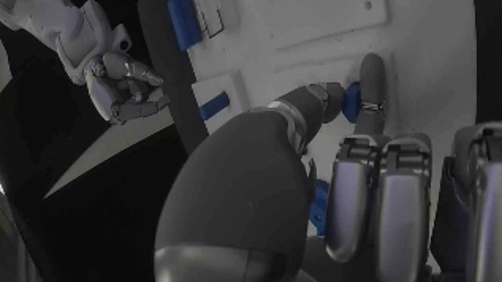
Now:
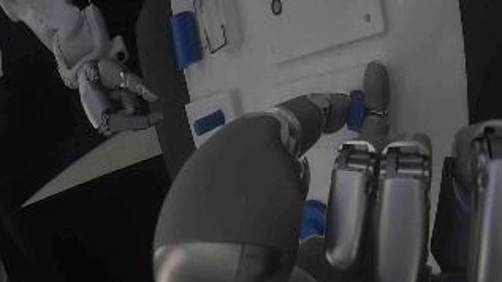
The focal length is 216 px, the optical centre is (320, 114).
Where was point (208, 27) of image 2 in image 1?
[204, 10]
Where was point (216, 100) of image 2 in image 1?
[220, 82]
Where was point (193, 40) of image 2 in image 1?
[192, 23]
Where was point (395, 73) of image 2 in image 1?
[398, 65]
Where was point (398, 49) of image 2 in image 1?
[403, 38]
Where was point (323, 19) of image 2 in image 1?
[321, 4]
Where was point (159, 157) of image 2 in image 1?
[174, 127]
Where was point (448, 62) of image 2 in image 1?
[458, 56]
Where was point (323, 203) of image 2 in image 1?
[330, 182]
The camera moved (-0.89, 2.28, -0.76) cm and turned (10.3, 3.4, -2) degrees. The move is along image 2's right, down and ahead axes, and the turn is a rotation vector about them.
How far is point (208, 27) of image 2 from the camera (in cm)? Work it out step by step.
Match in image 1: (204, 10)
Lens distortion: too large to triangulate
Depth ≈ 22.4 cm
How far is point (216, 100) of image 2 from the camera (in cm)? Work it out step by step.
Match in image 1: (220, 82)
Lens distortion: too large to triangulate
Depth ≈ 25.8 cm
